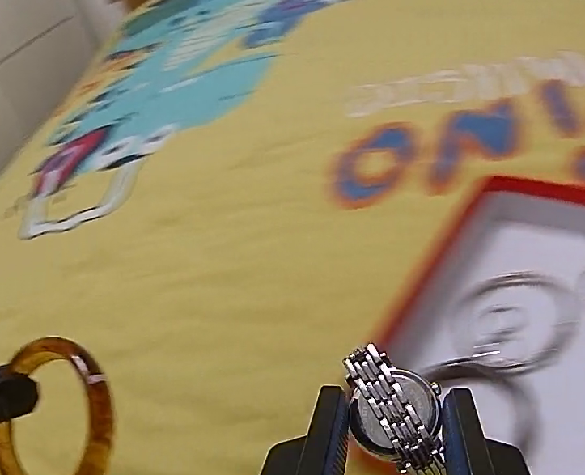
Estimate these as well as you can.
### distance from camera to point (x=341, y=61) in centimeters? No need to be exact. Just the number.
69

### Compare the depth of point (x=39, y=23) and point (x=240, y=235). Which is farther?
point (x=39, y=23)

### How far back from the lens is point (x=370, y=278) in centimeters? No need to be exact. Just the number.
34

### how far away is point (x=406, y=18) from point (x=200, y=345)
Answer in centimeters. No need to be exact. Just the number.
66

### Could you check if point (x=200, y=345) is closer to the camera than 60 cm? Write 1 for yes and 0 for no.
1

